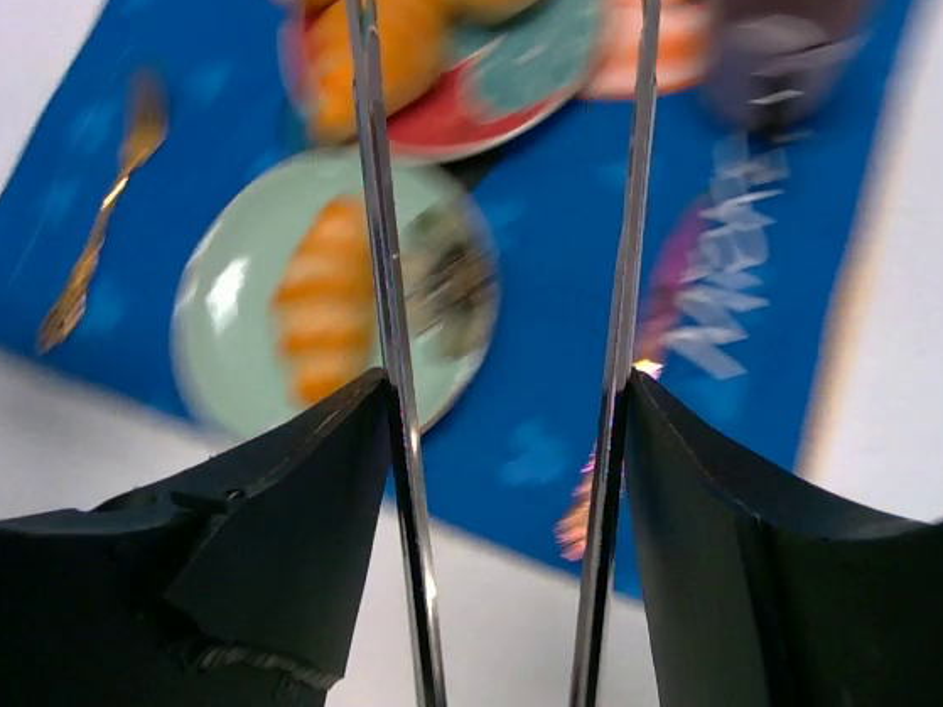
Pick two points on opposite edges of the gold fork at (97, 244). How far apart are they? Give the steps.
Real size ≈ 20.0 cm
Endpoints: (62, 341), (158, 82)
Size in the image = √((158 - 62)² + (341 - 82)²) = 276 px
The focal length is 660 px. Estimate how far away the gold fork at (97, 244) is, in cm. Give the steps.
Depth = focal length × real size / size in the image = 660 × 20.0 / 276 = 47.8 cm
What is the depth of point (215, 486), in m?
0.082
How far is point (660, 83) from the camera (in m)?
0.426
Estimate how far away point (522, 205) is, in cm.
41.8
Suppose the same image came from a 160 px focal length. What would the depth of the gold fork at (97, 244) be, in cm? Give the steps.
Depth = focal length × real size / size in the image = 160 × 20.0 / 276 = 11.6 cm
